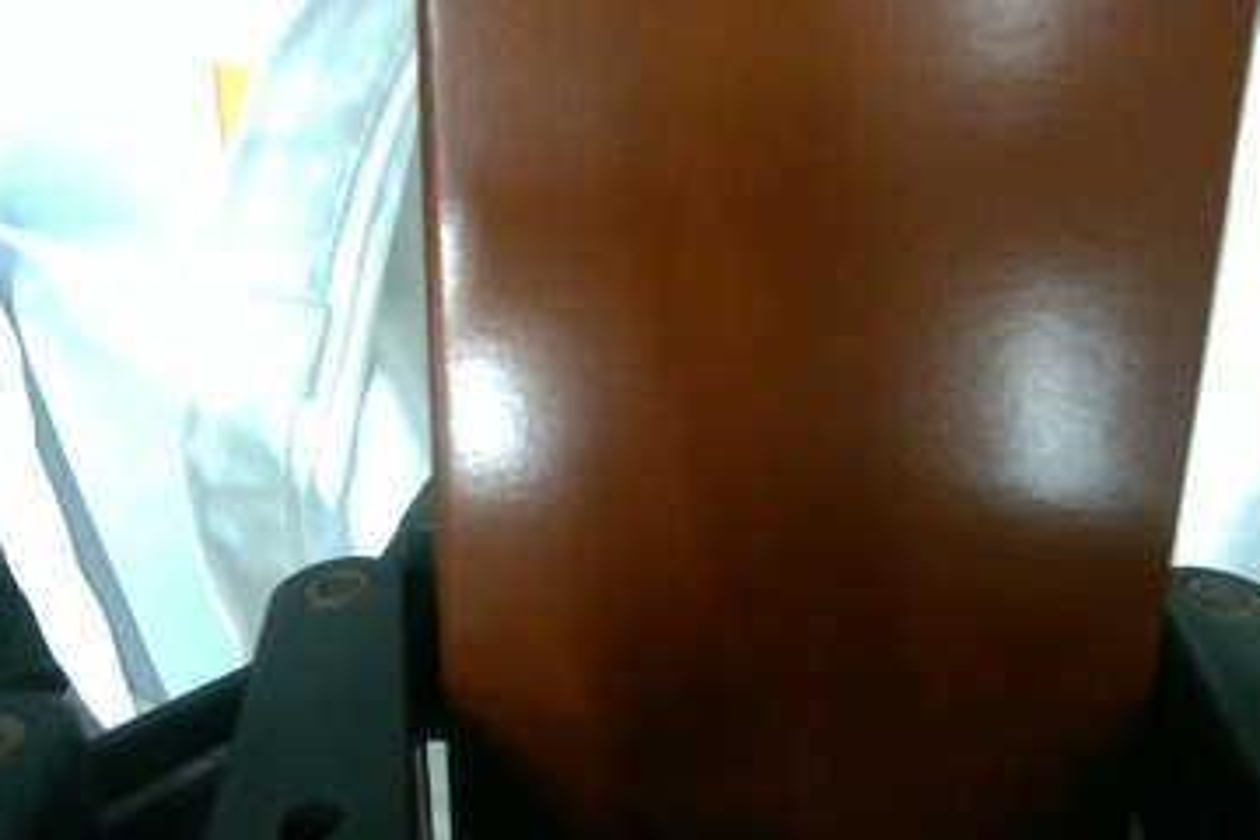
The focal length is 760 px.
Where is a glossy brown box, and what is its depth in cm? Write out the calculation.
Position in the image: (824, 404)
Opposite edges: (435, 420), (1191, 420)
Apparent size = 1191 − 435 = 756 px
Actual size ≈ 6.1 cm
Depth = focal length × actual size / apparent size = 760 × 6.1 / 756 = 6.1 cm
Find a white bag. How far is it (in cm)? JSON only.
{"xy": [306, 334], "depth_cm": 17.7}
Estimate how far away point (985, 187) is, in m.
0.058
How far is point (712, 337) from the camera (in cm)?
6.1
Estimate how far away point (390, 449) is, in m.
0.201
